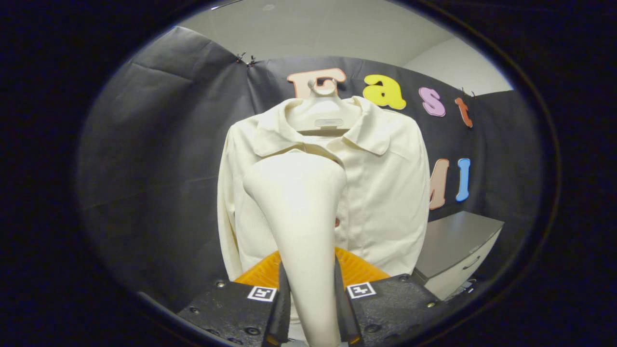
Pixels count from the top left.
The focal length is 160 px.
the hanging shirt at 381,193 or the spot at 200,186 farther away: spot at 200,186
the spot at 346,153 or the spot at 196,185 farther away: spot at 196,185
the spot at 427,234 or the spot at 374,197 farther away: spot at 427,234
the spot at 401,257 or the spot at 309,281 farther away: spot at 401,257
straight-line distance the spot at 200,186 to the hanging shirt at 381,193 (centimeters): 46.5
